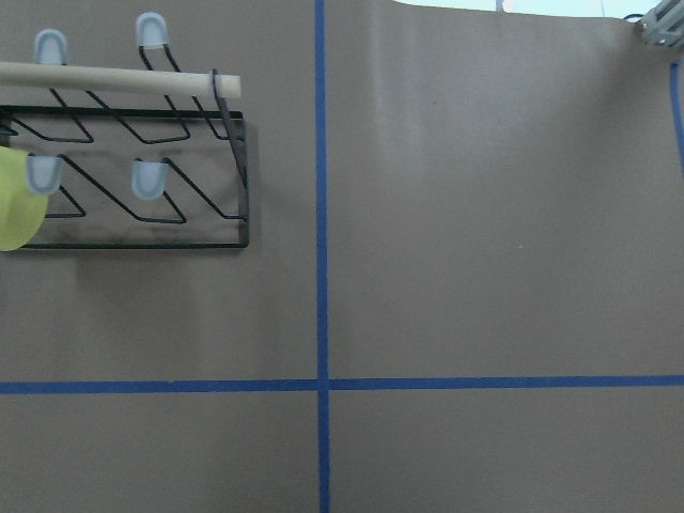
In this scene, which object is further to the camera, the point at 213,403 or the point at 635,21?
the point at 635,21

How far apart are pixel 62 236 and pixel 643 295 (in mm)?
567

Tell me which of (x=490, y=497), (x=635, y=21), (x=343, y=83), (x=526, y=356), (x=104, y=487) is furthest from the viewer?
(x=635, y=21)

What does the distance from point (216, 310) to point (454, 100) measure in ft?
1.064

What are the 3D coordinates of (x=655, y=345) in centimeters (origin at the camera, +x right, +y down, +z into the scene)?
(31.5, 8.8, 49.7)

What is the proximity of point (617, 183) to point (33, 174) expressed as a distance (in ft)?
1.746

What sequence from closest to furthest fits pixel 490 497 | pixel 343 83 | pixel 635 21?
pixel 490 497 → pixel 343 83 → pixel 635 21

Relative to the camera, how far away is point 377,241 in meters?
0.485

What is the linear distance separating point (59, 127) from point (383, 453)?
0.428 m

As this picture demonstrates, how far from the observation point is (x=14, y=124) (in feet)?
1.520

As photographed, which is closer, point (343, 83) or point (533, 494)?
point (533, 494)

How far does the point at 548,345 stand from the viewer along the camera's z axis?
484mm

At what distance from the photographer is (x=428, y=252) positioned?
48.8 cm

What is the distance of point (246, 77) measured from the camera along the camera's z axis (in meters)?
0.501

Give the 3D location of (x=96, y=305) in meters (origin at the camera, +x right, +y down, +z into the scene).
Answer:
(-0.219, 0.042, 0.443)

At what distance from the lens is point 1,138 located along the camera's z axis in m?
0.459

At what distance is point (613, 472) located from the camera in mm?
468

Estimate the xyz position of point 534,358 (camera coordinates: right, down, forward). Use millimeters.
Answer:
(187, 97, 481)

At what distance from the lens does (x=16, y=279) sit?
0.439 m

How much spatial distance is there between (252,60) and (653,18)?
1.410 ft

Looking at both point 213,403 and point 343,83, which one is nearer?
point 213,403

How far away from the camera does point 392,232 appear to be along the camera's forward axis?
488 millimetres

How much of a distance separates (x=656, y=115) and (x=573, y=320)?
25.7 centimetres
